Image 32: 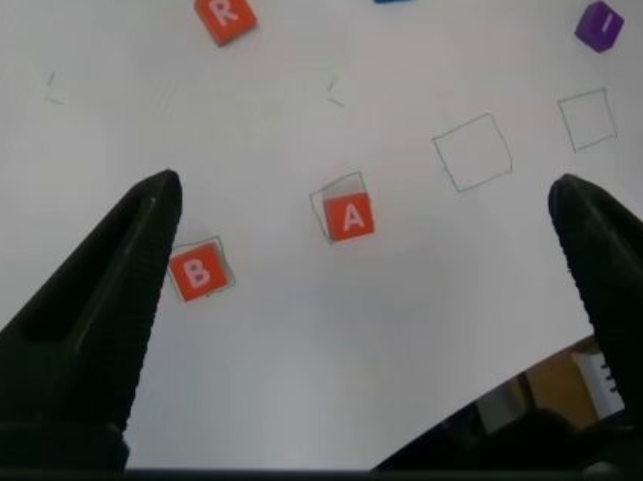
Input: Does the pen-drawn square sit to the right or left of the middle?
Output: right
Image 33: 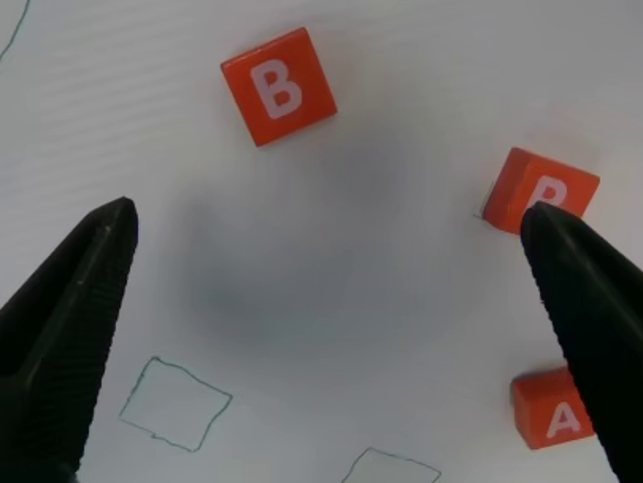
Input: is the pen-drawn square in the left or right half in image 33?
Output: left
